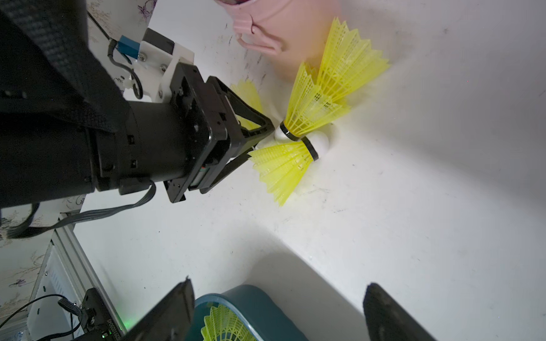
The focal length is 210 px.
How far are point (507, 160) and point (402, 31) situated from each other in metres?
0.14

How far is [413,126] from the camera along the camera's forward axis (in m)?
0.19

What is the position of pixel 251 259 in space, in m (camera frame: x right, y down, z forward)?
(-0.026, 0.101, 0.250)

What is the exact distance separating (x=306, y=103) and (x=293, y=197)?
9.5 centimetres

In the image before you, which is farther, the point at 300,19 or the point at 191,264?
the point at 191,264

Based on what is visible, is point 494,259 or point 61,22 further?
point 494,259

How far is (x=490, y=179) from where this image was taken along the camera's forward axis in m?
0.17

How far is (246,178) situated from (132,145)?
0.15 metres

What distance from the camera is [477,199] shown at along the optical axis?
0.546ft

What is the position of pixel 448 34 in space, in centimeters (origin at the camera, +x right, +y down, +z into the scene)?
(15.3, -11.1, 18.6)

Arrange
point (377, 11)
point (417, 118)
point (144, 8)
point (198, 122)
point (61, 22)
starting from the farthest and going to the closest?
point (144, 8), point (377, 11), point (417, 118), point (198, 122), point (61, 22)

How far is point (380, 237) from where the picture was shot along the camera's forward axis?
19.3 cm

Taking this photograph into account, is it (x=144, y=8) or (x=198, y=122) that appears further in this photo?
(x=144, y=8)

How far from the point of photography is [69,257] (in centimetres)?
45.5

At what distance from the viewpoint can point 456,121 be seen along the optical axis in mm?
178

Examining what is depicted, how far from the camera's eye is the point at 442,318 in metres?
0.17

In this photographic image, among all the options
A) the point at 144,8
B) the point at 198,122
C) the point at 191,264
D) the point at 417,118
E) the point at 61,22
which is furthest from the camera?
the point at 144,8

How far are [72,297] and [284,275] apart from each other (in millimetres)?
506

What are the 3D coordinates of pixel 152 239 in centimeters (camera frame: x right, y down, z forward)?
(-19.5, 10.5, 33.5)

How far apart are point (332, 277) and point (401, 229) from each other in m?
0.08

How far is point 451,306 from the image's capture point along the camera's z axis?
167 mm

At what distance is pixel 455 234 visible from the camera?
0.558 feet

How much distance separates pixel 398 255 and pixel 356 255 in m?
0.04
